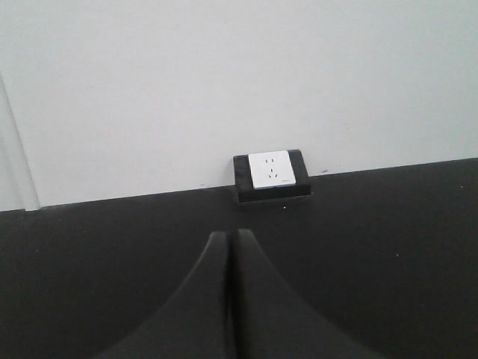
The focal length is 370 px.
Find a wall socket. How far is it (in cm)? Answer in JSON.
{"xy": [271, 167], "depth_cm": 76.2}
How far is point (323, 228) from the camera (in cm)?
62.3
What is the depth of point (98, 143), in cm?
75.6
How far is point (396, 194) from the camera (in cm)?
71.7
